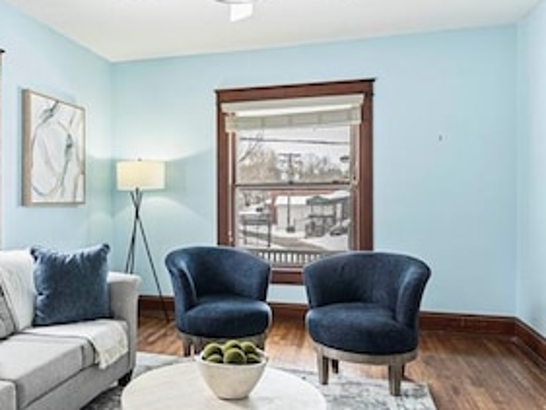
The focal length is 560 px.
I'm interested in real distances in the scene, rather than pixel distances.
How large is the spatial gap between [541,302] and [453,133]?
5.14 feet

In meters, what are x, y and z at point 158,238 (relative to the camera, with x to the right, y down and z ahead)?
(-1.21, 0.35, 5.68)

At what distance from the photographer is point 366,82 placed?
538 centimetres

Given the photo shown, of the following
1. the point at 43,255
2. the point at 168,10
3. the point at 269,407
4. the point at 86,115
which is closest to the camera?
the point at 269,407

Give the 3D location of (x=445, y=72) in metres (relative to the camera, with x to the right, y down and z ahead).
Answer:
(1.45, -1.15, 5.29)

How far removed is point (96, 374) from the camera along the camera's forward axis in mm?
2970

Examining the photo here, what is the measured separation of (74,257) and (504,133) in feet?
12.5

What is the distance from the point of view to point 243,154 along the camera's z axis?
568 centimetres

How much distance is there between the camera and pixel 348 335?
3515mm

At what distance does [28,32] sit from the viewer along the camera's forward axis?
4.18 m

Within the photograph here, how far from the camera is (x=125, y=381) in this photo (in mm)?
3475

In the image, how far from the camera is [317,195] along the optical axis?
5.57 m

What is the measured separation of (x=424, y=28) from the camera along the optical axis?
17.0ft

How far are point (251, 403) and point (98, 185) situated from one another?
3791mm

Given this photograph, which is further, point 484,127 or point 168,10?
point 484,127

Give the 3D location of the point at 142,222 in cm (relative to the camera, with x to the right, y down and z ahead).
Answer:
(-138, 19, 571)

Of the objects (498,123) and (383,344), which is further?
(498,123)

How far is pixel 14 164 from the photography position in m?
4.00

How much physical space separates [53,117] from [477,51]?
3.67m

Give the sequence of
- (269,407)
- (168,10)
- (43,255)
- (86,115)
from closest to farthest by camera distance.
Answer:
1. (269,407)
2. (43,255)
3. (168,10)
4. (86,115)

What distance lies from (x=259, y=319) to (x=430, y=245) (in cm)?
213

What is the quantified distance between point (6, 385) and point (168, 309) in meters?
3.49
